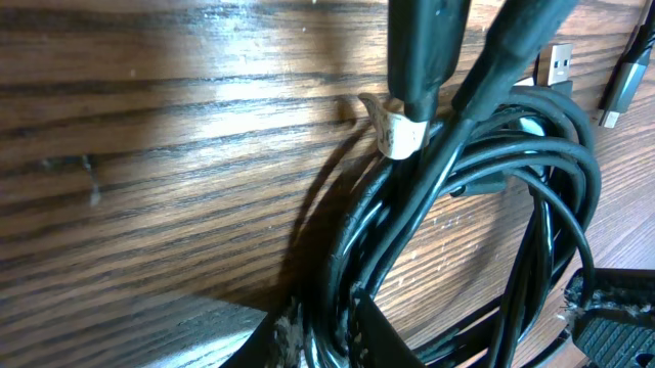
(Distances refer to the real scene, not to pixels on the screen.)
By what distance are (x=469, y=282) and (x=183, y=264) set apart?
12.5 centimetres

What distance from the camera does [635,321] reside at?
4.67 inches

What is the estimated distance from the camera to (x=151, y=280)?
7.2 cm

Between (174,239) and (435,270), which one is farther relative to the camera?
(435,270)

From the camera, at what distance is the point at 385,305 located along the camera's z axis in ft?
0.397

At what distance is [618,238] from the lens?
25.1cm

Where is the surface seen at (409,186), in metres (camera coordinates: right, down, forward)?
(0.020, 0.000, 0.081)

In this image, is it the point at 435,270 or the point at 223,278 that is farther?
the point at 435,270

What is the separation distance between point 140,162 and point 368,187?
50 mm

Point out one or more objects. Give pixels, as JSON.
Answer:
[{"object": "white tie", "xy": [395, 130]}, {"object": "cables", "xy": [558, 179]}]

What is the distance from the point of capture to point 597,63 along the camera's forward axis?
0.443 ft

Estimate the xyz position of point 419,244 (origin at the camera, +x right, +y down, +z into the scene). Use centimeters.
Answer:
(3.2, 2.1, 11.8)

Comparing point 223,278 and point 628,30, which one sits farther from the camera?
point 628,30

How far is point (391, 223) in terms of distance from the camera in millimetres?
85

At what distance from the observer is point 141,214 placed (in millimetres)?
65

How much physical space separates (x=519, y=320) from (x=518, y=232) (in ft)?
0.135

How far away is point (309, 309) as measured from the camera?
0.094 metres

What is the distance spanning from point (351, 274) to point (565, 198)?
0.091m
